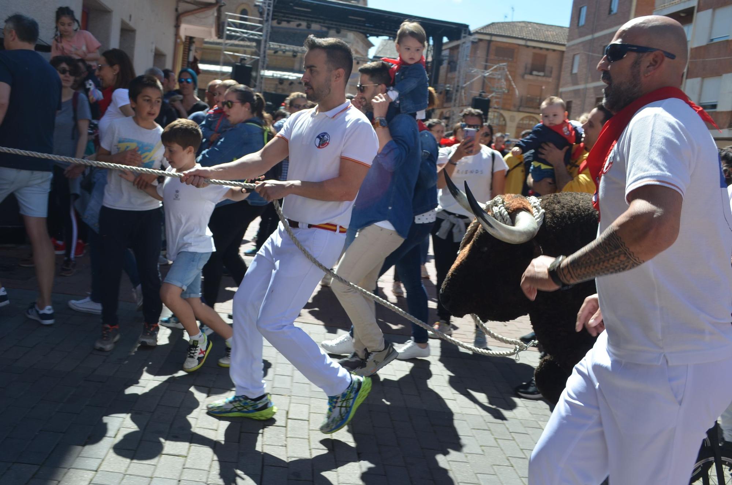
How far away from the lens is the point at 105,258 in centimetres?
505

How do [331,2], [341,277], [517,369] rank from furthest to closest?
[331,2] → [517,369] → [341,277]

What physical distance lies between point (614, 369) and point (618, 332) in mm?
126

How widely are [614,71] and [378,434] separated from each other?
8.96ft

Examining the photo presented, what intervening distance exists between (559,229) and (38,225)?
4089mm

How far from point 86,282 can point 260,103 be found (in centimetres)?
254

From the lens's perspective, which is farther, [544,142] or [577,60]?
[577,60]

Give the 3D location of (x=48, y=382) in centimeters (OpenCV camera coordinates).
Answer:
(-202, 89, 435)

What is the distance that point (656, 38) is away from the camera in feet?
7.36

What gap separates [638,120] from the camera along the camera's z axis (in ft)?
6.96

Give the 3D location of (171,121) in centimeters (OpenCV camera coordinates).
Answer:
(-232, -144, 813)

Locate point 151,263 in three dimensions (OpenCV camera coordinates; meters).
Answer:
(-1.62, 0.16, 5.16)

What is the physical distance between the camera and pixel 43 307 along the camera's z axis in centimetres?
536

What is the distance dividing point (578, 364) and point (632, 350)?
0.36 metres

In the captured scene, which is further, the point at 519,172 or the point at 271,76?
the point at 271,76

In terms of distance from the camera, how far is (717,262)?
221cm

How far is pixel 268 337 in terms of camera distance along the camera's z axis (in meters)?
3.86

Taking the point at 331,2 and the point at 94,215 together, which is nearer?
the point at 94,215

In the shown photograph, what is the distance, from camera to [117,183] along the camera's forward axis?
507 cm

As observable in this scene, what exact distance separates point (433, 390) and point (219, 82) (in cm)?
513

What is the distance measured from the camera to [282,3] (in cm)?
2723

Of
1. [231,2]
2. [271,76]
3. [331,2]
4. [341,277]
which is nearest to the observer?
[341,277]

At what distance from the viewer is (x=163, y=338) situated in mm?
5535
